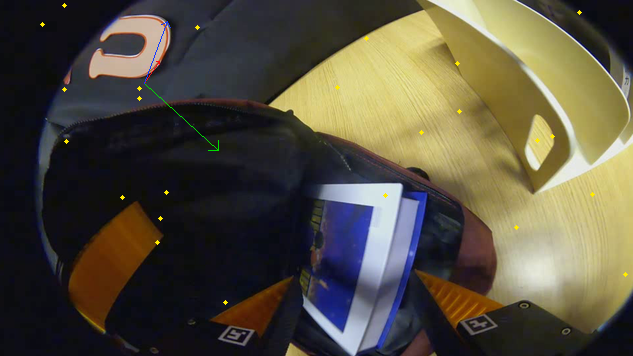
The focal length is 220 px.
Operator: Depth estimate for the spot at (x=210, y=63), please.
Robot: 15 inches.
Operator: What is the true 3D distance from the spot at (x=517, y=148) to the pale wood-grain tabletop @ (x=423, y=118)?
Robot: 5 inches.
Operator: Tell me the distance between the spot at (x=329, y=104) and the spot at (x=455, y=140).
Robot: 10 inches.
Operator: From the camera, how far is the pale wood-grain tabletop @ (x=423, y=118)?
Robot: 10 inches.
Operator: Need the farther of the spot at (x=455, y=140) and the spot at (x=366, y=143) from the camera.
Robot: The spot at (x=366, y=143).
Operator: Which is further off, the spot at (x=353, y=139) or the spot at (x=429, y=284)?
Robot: The spot at (x=353, y=139).
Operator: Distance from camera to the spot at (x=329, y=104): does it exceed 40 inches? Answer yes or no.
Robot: No.
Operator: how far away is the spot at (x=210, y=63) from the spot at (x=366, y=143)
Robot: 17 inches.
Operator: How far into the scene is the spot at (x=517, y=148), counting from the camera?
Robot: 6 inches.
